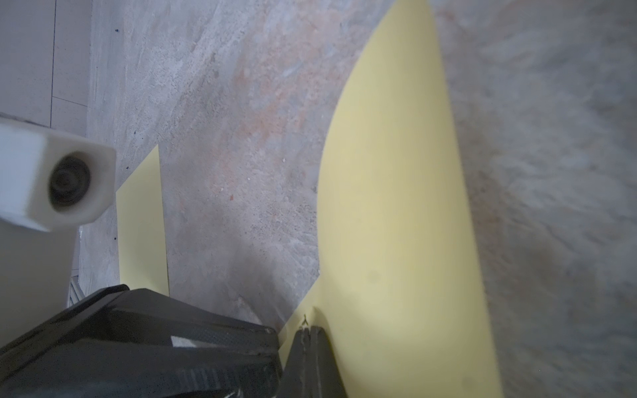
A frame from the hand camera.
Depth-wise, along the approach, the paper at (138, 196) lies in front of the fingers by sixteen centimetres.
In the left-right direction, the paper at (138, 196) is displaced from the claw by nineteen centimetres left.
